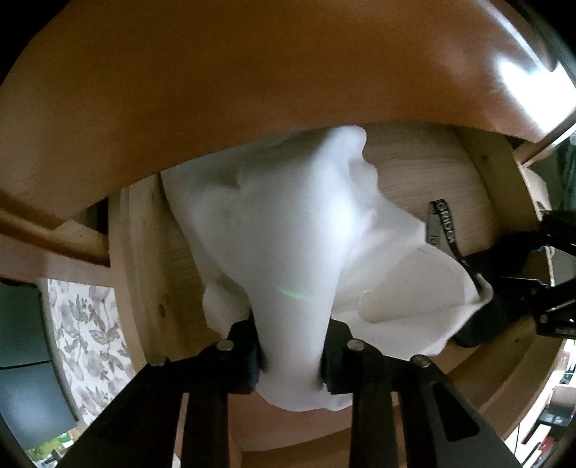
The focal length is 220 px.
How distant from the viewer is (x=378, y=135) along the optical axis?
17.2 centimetres

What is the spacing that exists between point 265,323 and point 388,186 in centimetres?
14.4

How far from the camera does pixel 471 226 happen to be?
0.524ft

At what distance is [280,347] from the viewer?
86mm

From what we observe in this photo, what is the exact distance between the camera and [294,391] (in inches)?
3.35

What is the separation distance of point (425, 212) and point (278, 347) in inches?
6.40

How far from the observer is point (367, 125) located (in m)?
0.172

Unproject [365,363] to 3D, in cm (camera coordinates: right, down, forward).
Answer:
(2.8, 4.1, 6.8)

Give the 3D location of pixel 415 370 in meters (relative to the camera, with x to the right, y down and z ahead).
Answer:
(0.048, 0.046, 0.063)

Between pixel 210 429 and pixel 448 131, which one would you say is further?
pixel 448 131

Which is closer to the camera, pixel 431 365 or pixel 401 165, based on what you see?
pixel 431 365

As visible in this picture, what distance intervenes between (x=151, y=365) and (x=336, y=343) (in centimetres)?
7.7

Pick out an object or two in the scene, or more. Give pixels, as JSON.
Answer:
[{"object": "white underwear", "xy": [288, 234]}]

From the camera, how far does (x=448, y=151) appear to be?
0.172 m

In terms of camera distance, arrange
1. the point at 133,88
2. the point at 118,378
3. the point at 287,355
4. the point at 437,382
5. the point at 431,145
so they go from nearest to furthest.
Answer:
the point at 133,88 < the point at 437,382 < the point at 287,355 < the point at 431,145 < the point at 118,378

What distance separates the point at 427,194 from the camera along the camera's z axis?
16.4 cm

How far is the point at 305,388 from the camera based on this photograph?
0.084 metres

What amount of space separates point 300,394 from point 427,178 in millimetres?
196
